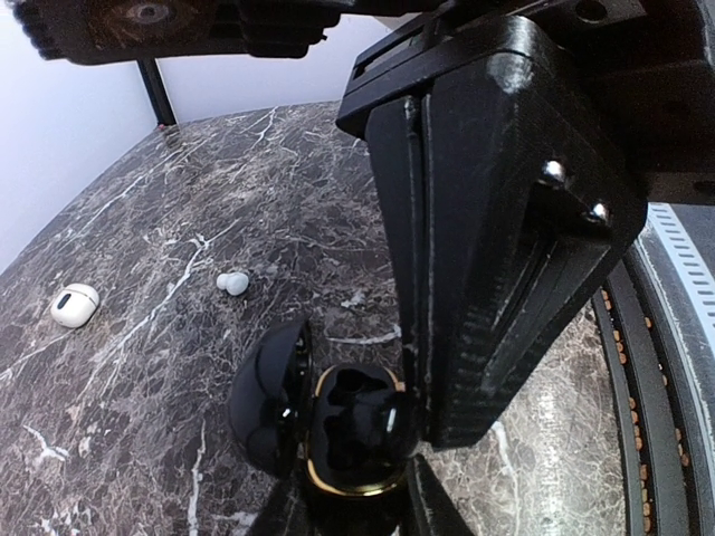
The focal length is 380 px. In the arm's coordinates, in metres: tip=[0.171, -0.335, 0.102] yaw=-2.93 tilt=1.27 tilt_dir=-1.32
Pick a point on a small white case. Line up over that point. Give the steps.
Small white case: at (75, 304)
Where the gripper would land: (357, 472)
Offset right in the picture ≈ -0.263 m
Offset up in the picture ≈ 0.161 m
Picture right, in the arm's axes = (cos(yaw), sin(yaw)) = (cos(-2.93), sin(-2.93)) = (-0.978, -0.210)
Picture up, in the arm's axes = (-sin(yaw), cos(yaw)) = (0.210, -0.978)
Move = offset right × picture right + offset up × picture up = -0.263 × (-0.978, -0.210) + 0.161 × (0.210, -0.978) = (0.291, -0.102) m
Goal = tip + move = (0.171, -0.335) + (0.291, -0.102) = (0.462, -0.437) m
Distance to move = √(0.291² + (-0.102)²) = 0.308 m
Lined up already (within 0.02 m)? 0.308 ≥ 0.02, so no
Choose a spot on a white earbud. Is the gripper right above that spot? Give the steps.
White earbud: at (235, 284)
Where the gripper would land: (357, 472)
Offset right in the picture ≈ -0.103 m
Offset up in the picture ≈ 0.176 m
Picture right, in the arm's axes = (cos(yaw), sin(yaw)) = (cos(-2.93), sin(-2.93)) = (-0.978, -0.210)
Picture up, in the arm's axes = (-sin(yaw), cos(yaw)) = (0.210, -0.978)
Move = offset right × picture right + offset up × picture up = -0.103 × (-0.978, -0.210) + 0.176 × (0.210, -0.978) = (0.138, -0.150) m
Goal = tip + move = (0.171, -0.335) + (0.138, -0.150) = (0.309, -0.485) m
Distance to move = √(0.138² + (-0.150)²) = 0.204 m
Lined up (within 0.02 m)? 0.204 ≥ 0.02, so no
